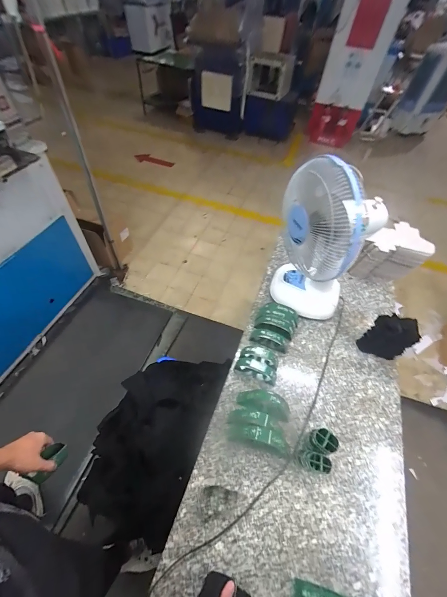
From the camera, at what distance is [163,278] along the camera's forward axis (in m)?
2.161

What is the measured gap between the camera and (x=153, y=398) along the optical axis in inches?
40.20

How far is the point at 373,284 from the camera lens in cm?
113.0

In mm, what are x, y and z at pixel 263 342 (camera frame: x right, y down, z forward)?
(147, 162, 939)

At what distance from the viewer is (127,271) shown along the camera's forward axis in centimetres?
213.8

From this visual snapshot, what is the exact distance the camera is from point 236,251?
2374mm

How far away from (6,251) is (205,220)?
5.438 feet

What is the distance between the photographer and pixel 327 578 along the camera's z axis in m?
0.587

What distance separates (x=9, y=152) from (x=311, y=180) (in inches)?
50.35

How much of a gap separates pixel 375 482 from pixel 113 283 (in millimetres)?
1958

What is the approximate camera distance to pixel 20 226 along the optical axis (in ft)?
4.306

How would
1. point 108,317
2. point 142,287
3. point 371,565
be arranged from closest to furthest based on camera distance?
point 371,565, point 108,317, point 142,287

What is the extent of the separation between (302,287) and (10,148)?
1.410 metres

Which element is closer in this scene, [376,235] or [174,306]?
[376,235]

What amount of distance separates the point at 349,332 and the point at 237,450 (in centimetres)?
59.0

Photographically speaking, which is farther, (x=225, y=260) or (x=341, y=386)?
(x=225, y=260)

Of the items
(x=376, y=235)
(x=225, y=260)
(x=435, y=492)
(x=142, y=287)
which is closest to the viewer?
(x=376, y=235)

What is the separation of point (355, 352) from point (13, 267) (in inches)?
75.57

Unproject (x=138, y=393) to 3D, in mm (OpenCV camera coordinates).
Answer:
(-348, 387, 1054)

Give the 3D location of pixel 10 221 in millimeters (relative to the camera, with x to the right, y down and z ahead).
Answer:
(-1030, -370, 1252)

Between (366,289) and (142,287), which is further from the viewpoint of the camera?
(142,287)

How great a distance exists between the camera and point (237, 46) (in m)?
2.127

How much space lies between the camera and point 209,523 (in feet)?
2.050
